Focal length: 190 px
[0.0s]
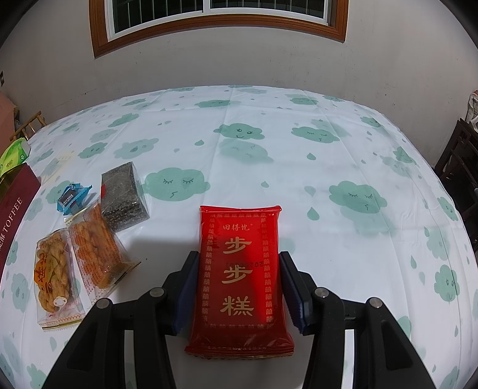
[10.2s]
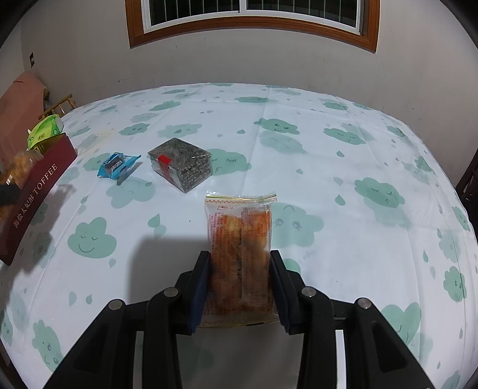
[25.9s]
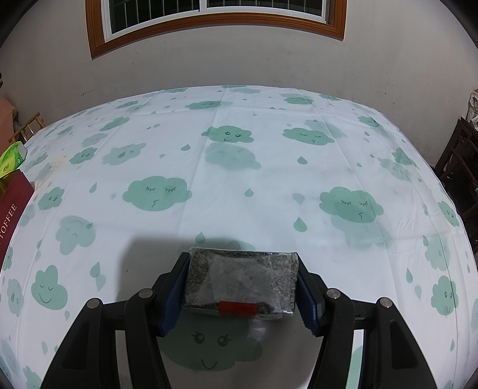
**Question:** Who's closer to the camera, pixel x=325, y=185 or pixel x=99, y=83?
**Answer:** pixel x=325, y=185

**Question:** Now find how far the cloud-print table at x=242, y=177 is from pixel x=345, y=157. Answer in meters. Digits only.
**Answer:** 0.137

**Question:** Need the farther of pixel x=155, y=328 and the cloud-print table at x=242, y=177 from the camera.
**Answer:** cloud-print table at x=242, y=177

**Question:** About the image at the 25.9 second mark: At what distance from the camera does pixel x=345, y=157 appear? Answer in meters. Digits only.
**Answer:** 0.207

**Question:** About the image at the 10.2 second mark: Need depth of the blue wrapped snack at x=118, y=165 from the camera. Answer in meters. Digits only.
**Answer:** 0.173

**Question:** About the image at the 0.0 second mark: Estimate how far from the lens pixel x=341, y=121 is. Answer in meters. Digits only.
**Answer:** 0.291

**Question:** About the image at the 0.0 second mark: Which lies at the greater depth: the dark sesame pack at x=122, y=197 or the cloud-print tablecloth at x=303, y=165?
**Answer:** cloud-print tablecloth

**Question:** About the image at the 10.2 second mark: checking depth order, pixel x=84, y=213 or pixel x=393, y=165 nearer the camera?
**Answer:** pixel x=84, y=213

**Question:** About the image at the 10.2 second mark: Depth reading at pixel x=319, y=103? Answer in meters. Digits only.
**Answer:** 0.347

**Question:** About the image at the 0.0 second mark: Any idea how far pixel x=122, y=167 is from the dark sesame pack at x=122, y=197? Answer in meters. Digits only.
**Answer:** 0.044

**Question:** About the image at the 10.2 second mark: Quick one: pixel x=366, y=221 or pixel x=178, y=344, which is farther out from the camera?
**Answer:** pixel x=366, y=221

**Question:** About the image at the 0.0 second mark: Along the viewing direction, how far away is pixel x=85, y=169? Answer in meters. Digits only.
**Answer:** 0.197

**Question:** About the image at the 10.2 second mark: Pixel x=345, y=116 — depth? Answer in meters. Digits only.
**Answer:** 0.311

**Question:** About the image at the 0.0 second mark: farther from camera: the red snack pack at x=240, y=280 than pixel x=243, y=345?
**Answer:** yes

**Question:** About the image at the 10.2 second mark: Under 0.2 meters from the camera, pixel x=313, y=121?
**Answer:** no

